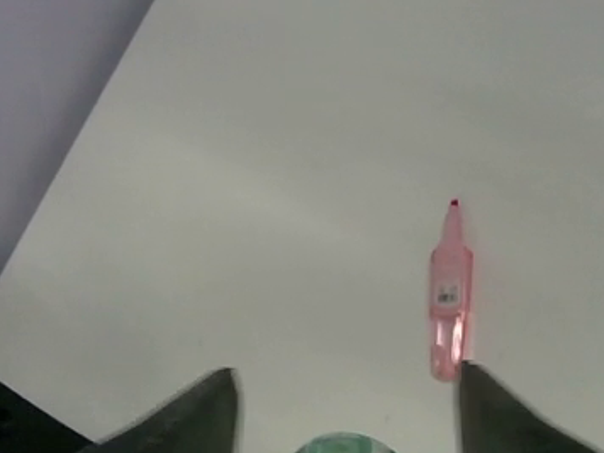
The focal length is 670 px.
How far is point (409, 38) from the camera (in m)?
0.495
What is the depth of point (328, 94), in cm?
51.4
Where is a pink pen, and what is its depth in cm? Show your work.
Location: (452, 258)
Edge pixels: (451, 201), (451, 379)
Apparent span = 379 - 201 = 178 px
Physical span ≈ 11.7 cm
Depth = focal length * physical span / apparent span = 670 * 11.7 / 178 = 44.0 cm
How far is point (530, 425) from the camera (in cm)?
10.6
